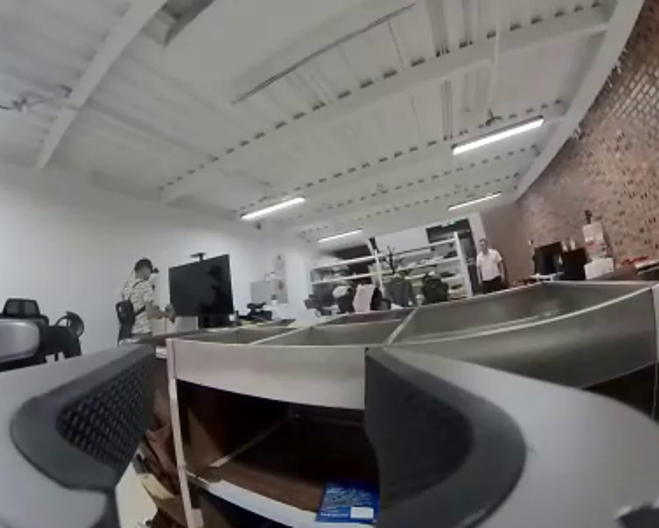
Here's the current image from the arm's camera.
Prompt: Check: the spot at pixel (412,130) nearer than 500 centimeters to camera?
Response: Yes.

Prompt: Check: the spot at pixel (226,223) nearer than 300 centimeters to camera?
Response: No.

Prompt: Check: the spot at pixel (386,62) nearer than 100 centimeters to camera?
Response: No.

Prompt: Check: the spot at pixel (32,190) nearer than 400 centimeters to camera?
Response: Yes.

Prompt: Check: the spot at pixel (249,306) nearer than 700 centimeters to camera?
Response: Yes.

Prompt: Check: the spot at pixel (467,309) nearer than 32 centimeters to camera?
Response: No.

